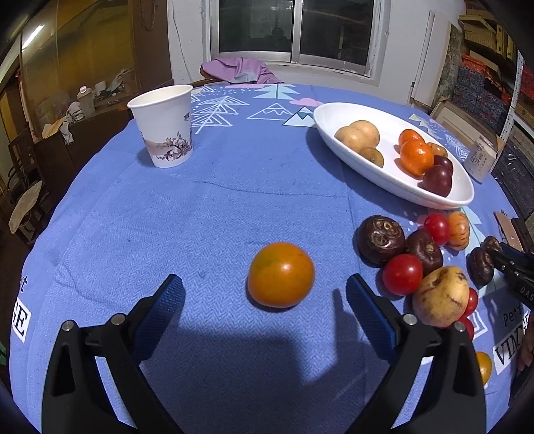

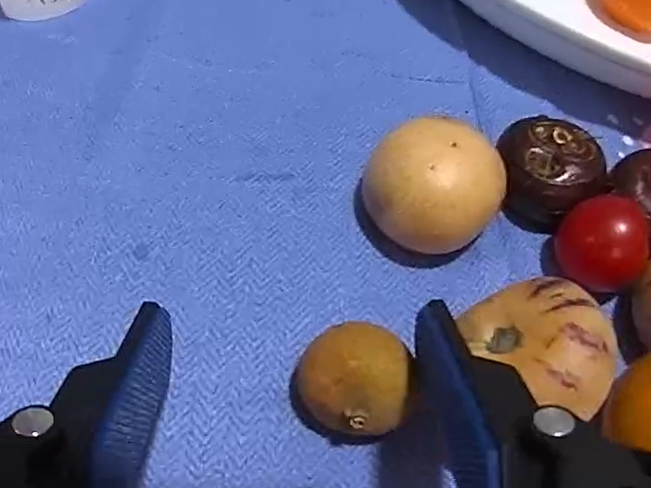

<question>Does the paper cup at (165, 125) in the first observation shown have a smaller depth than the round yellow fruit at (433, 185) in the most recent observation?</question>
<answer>No.</answer>
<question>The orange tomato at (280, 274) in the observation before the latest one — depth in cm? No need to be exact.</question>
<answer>10 cm.</answer>
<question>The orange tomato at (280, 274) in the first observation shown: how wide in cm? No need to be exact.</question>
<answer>4 cm.</answer>
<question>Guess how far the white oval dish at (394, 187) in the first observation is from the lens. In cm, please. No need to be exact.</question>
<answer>16 cm.</answer>
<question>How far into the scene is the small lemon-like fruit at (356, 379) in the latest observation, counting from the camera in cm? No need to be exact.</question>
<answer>12 cm.</answer>
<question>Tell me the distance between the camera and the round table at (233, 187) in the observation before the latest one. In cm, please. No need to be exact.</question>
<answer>19 cm.</answer>
